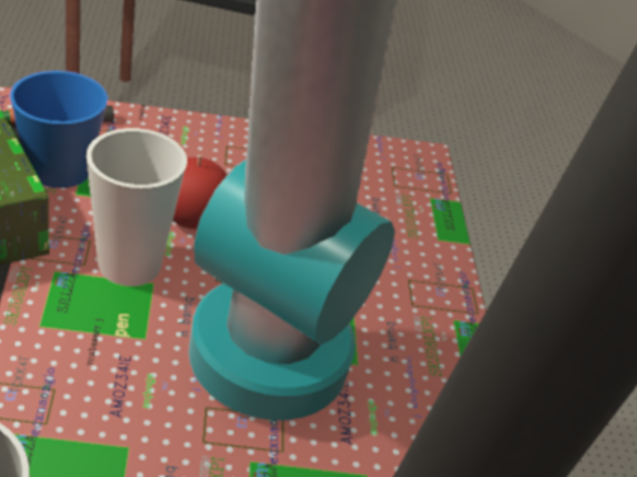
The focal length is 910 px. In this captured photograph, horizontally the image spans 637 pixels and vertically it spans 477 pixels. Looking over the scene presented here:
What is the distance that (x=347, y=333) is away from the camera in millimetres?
662

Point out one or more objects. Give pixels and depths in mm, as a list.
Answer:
- cup [57, 140]: 736 mm

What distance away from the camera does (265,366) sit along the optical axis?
0.62 meters

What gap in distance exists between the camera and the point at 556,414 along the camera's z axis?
26.3 centimetres

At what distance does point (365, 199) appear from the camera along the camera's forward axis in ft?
2.79

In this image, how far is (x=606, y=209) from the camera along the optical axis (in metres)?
0.23

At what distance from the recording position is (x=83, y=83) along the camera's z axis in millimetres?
783

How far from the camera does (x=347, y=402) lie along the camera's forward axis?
2.160 ft
